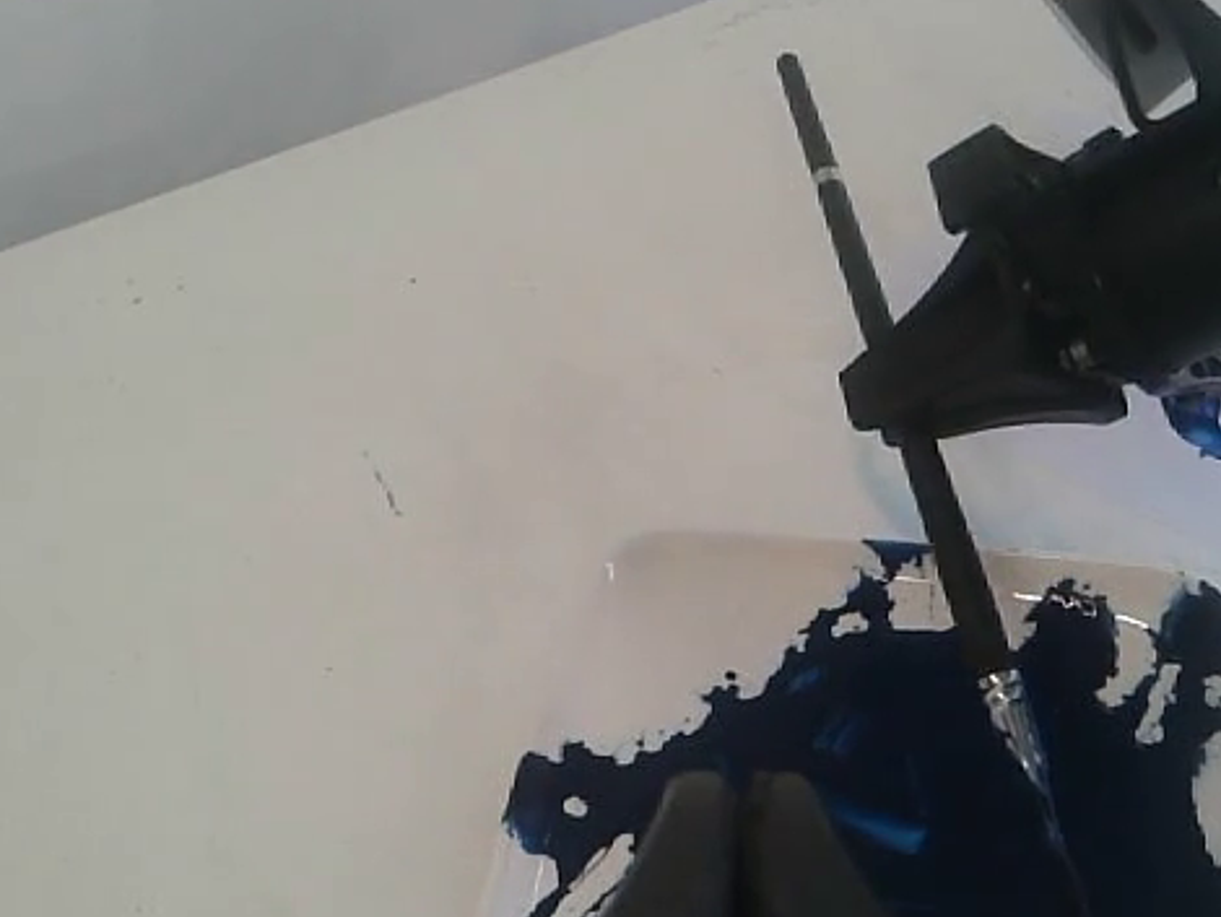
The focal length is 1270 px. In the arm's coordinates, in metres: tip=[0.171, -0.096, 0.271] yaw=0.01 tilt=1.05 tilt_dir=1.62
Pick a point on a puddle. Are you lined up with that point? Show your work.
Puddle: at (939, 819)
Going straight down, the gripper lands: below the picture
Offset right in the picture ≈ 0.048 m
Offset up in the picture ≈ 0.141 m
Picture right, in the arm's axes = (cos(yaw), sin(yaw)) = (cos(0.01), sin(0.01)) = (1.000, 0.010)
Picture up, in the arm's axes = (-sin(yaw), cos(yaw)) = (-0.010, 1.000)
Move = offset right * picture right + offset up * picture up = 0.048 * (1.000, 0.010) + 0.141 * (-0.010, 1.000) = (0.047, 0.141) m
Goal = tip + move = (0.171, -0.096) + (0.047, 0.141) = (0.218, 0.045) m
Distance to move = sqrt(0.047^2 + 0.141^2) = 0.149 m
Lined up (within 0.02 m)? 0.149 >= 0.02, so no
